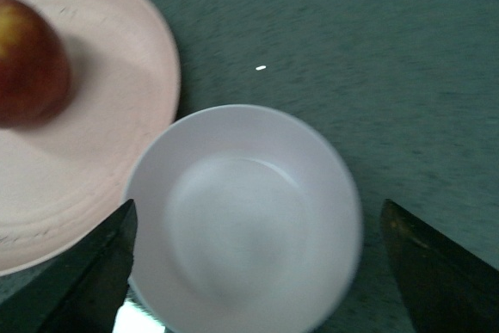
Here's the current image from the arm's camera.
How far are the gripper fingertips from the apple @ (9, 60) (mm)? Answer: roughly 164 mm
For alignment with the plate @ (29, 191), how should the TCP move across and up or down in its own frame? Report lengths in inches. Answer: left 5.4 in and down 3.1 in
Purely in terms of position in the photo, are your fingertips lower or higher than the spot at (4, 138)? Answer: lower
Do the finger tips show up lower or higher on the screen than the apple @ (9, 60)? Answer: lower
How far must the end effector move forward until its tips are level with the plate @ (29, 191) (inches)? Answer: roughly 3.9 in
